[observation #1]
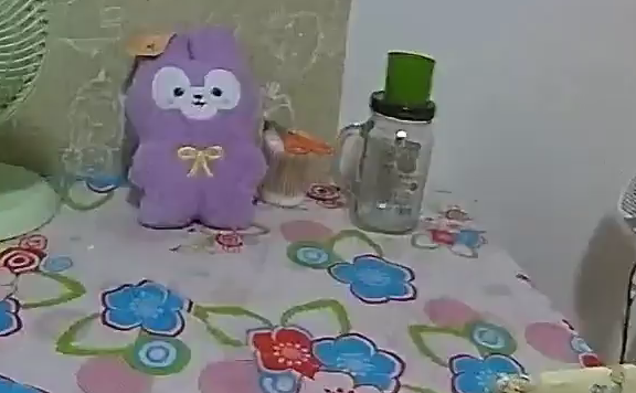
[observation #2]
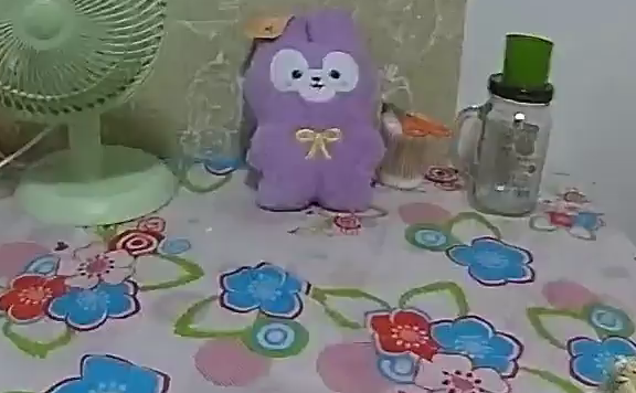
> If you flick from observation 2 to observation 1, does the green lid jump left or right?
left
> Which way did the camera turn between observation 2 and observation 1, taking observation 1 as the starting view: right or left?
left
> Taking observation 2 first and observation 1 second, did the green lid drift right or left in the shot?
left
